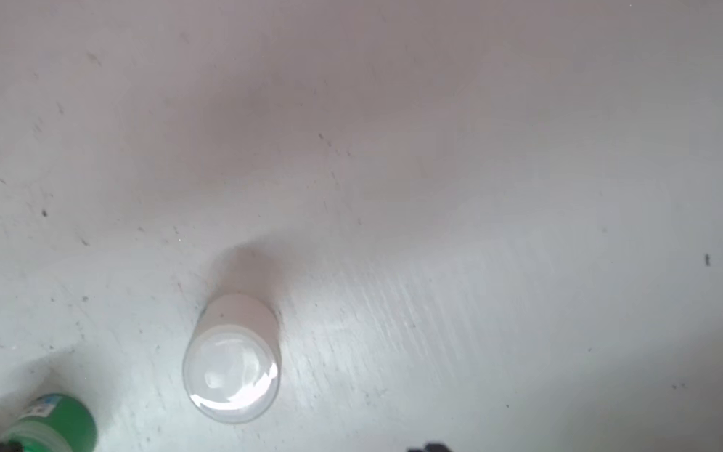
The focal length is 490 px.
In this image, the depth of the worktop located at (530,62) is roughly 19.5 centimetres.
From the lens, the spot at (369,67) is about 18.5 centimetres away.
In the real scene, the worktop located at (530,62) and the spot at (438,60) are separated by 3.2 centimetres, point to point.
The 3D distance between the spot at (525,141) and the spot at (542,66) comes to 2.5 centimetres.
